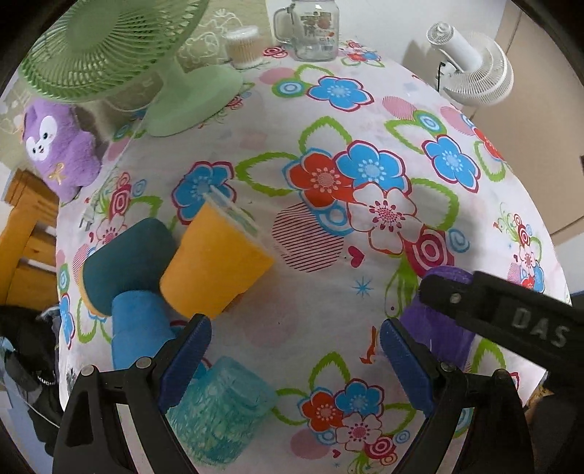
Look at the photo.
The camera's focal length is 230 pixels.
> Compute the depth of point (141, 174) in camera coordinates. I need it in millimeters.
236 mm from the camera.
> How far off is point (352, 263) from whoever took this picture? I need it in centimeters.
18.2 cm from the camera.
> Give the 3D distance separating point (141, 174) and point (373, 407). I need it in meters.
About 0.371 m, straight-line.
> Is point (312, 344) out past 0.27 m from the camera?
no
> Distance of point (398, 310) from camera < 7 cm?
no
